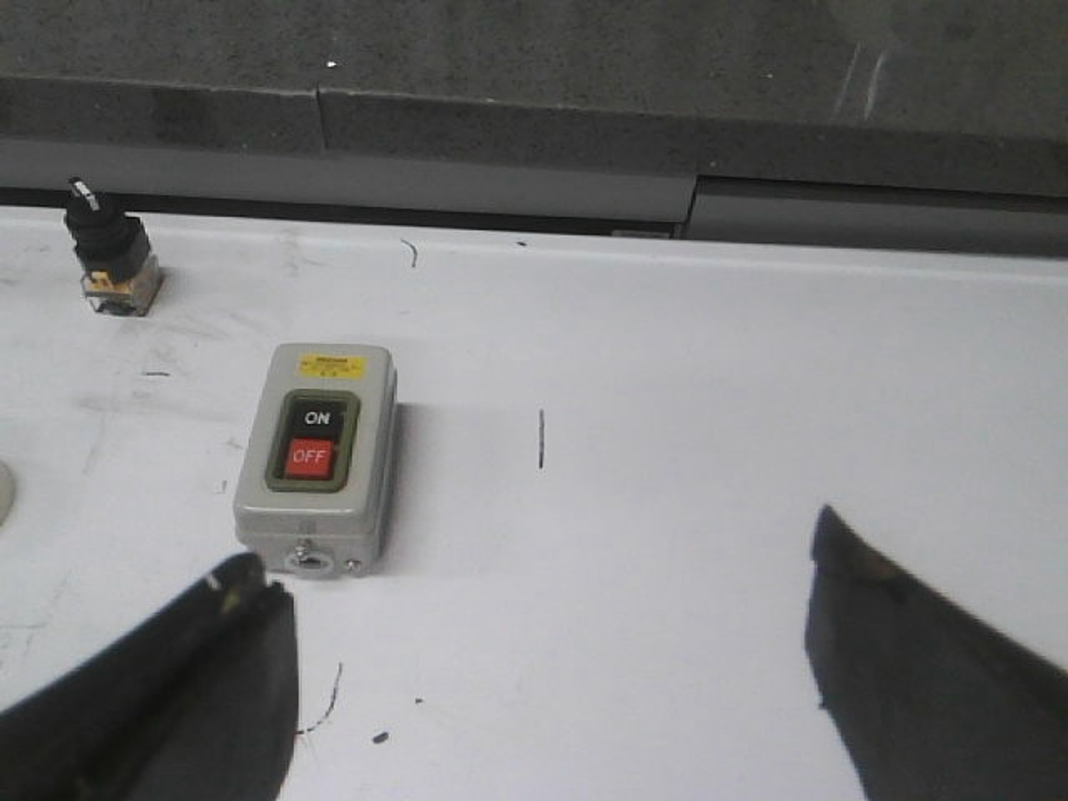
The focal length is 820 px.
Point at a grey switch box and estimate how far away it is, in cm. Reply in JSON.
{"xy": [312, 488], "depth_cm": 33.7}
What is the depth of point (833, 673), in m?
0.107
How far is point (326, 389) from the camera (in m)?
0.370
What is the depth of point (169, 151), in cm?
49.4
